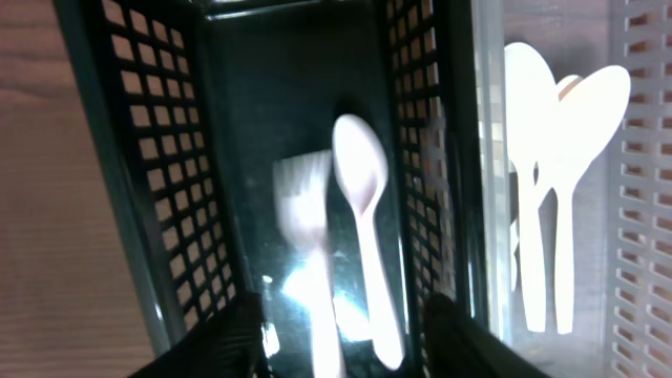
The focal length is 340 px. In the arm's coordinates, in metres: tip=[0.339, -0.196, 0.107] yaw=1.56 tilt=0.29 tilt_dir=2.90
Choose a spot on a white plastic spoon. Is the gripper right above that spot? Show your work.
White plastic spoon: pixel (591, 109)
Going straight down, the gripper lands at: (324, 214)
Gap right in the image ≈ 0.140 m
Gap up in the image ≈ 0.063 m
Image right, in the arm's axes = (cos(yaw), sin(yaw)) = (cos(1.56), sin(1.56)) = (0.011, 1.000)
Image up, in the arm's axes = (-sin(yaw), cos(yaw)) = (-1.000, 0.011)
Move = gap right × image right + gap up × image up = 0.140 × (0.011, 1.000) + 0.063 × (-1.000, 0.011) = (-0.061, 0.141) m
Target = tip + move = (0.339, -0.196) + (-0.061, 0.141) = (0.278, -0.055) m
Length of the move = √((-0.061)² + 0.141²) = 0.154 m
Lined up (within 0.02 m)? 0.154 ≥ 0.02, so no
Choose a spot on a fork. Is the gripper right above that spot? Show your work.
Fork: pixel (301, 171)
Going straight down, the gripper lands at: (324, 214)
Gap right in the image ≈ -0.013 m
Gap up in the image ≈ 0.026 m
Image right, in the arm's axes = (cos(yaw), sin(yaw)) = (cos(1.56), sin(1.56)) = (0.011, 1.000)
Image up, in the arm's axes = (-sin(yaw), cos(yaw)) = (-1.000, 0.011)
Move = gap right × image right + gap up × image up = -0.013 × (0.011, 1.000) + 0.026 × (-1.000, 0.011) = (-0.026, -0.013) m
Target = tip + move = (0.339, -0.196) + (-0.026, -0.013) = (0.313, -0.209) m
Length of the move = √((-0.026)² + (-0.013)²) = 0.029 m
Lined up (within 0.02 m)? 0.029 ≥ 0.02, so no
